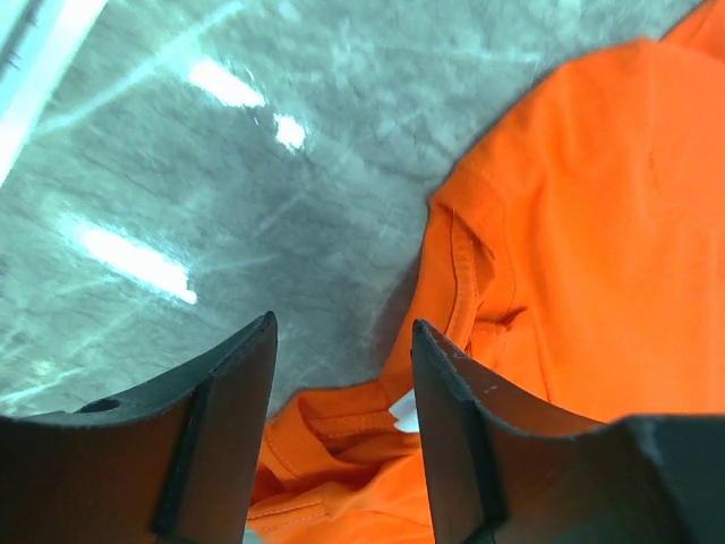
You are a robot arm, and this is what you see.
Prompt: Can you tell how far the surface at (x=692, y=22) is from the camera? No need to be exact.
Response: 22 centimetres

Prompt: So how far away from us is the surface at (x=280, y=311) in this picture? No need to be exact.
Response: 21 centimetres

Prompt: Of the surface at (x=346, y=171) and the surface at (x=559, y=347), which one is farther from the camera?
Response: the surface at (x=559, y=347)

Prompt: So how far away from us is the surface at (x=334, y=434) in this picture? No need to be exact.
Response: 22 centimetres

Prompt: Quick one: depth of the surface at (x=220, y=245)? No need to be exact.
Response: 20 centimetres

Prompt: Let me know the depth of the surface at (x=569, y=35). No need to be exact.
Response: 21 centimetres

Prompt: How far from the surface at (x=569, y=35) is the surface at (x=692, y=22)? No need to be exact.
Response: 7 centimetres

